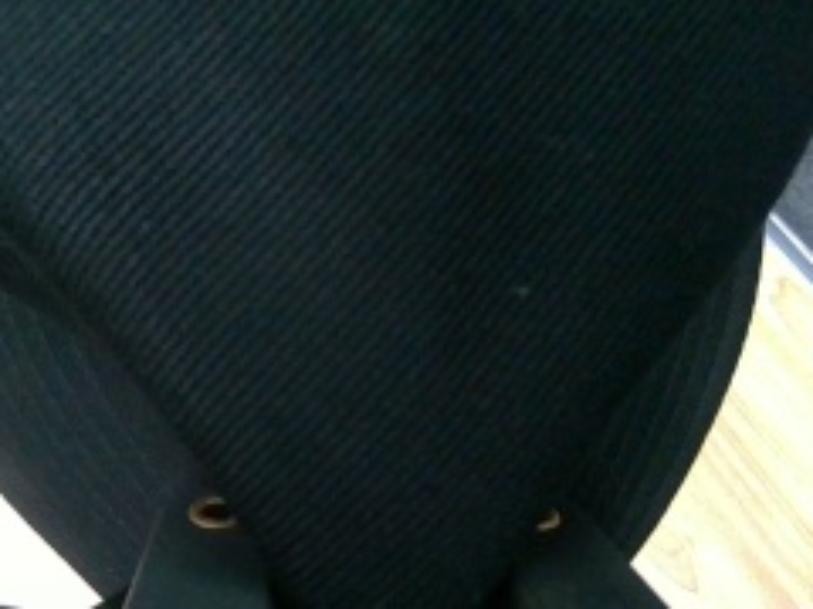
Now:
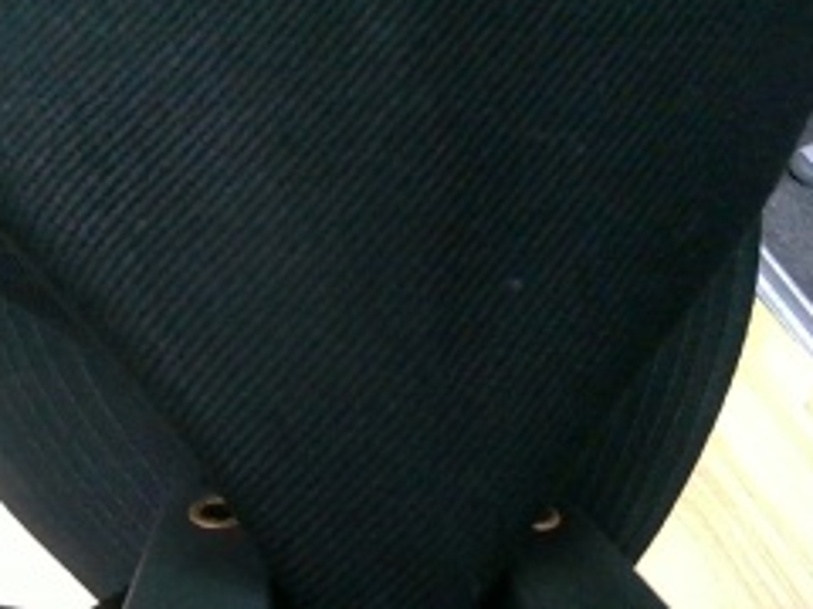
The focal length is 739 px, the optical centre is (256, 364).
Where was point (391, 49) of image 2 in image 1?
moved
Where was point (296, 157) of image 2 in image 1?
moved
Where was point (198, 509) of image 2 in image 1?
on the gripper
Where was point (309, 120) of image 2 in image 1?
moved
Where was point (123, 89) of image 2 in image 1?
moved
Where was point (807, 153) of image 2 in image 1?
hidden
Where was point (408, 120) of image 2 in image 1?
moved
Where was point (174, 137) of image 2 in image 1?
moved
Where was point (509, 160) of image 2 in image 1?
moved
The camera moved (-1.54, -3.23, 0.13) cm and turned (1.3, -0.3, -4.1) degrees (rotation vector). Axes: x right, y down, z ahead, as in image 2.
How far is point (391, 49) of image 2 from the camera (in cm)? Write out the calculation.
In image 1: it moved, so can't triangulate
Depth by eye ~ 6.4 cm
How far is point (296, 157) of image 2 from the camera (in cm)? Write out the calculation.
In image 1: it moved, so can't triangulate
Depth by eye ~ 6.6 cm
